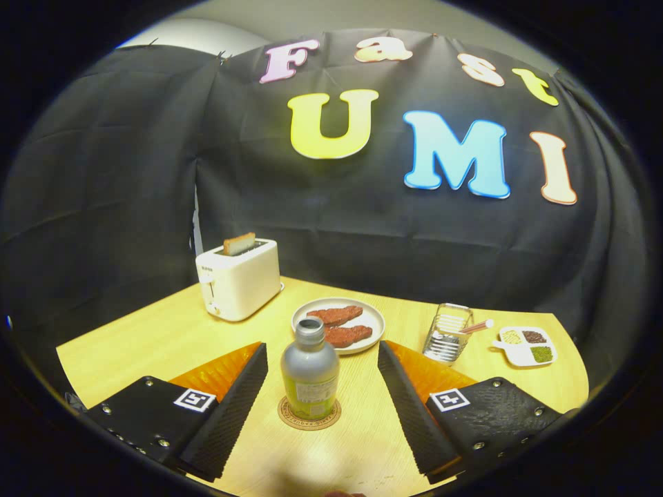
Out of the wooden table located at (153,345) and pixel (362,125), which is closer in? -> the wooden table located at (153,345)
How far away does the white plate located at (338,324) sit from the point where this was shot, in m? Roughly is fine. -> roughly 0.45 m
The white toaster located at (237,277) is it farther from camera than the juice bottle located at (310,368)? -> yes
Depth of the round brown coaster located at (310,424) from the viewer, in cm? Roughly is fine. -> roughly 20 cm
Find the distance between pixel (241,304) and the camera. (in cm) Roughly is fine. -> roughly 47 cm
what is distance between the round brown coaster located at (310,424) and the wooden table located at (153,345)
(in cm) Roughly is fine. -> roughly 39 cm
